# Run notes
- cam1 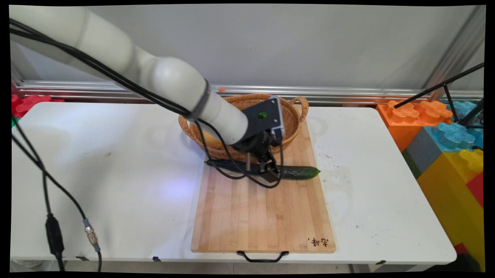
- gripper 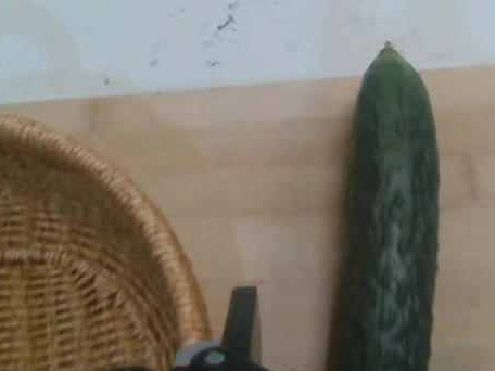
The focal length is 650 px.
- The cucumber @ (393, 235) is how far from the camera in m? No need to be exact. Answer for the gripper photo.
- The cucumber @ (393, 235) sits about 0.25 meters away.
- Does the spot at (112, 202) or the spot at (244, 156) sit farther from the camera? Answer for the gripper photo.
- The spot at (244, 156) is the more distant one.
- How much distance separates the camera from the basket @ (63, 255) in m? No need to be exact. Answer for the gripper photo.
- 0.32 meters, roughly.
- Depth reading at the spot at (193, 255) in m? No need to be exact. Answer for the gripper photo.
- Depth: 0.31 meters.
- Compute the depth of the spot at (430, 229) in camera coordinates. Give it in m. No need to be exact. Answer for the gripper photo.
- Estimated at 0.26 meters.
